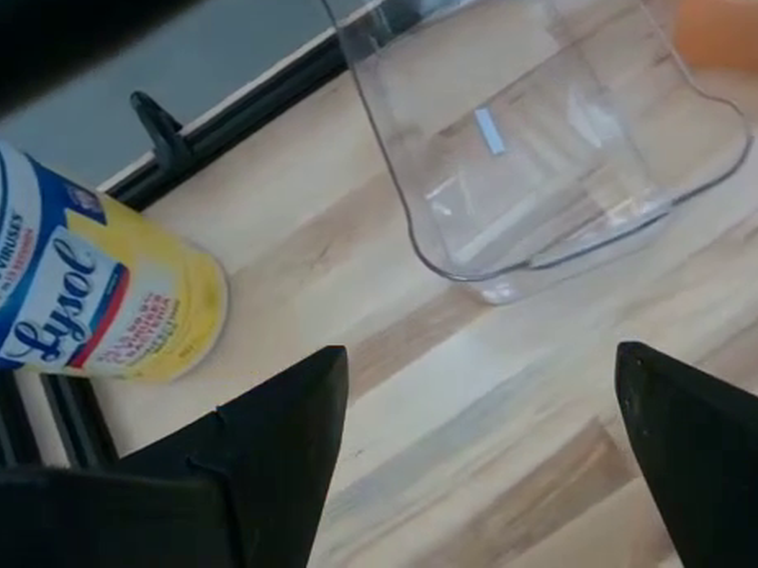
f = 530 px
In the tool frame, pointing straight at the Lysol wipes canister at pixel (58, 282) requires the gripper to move down.
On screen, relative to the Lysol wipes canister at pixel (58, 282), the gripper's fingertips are lower.
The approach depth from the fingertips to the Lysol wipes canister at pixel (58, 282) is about 0.13 metres.
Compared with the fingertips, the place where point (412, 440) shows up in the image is lower.
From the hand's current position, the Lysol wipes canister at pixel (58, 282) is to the left.
